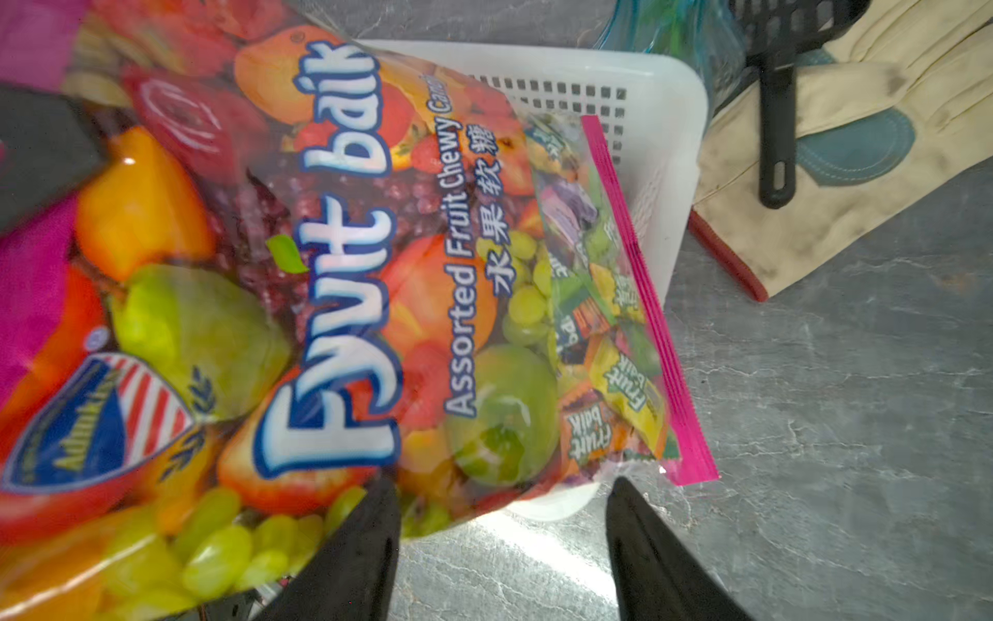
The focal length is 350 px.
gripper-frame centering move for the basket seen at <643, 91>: Right 8 centimetres; up 10 centimetres.
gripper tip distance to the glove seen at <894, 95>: 37 centimetres.
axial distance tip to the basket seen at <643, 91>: 18 centimetres.
